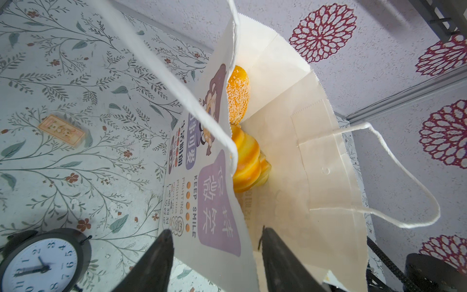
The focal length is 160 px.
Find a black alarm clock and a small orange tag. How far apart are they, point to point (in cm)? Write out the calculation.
Black alarm clock: at (38, 263), depth: about 21.5 cm
Small orange tag: at (62, 130), depth: about 28.0 cm
Offset across the image: about 17.3 cm
Depth offset = 28.0 - 21.5 = 6.5 cm
Straight-line distance = sqrt(offset across the image^2 + depth offset^2) = sqrt(17.3^2 + 6.5^2) = 18.5 cm
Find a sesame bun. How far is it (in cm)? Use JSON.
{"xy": [237, 93], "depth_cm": 20.4}
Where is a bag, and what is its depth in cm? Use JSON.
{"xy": [278, 88], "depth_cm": 21.8}
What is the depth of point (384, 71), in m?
0.562
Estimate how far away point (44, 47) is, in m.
0.318
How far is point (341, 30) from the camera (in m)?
0.461
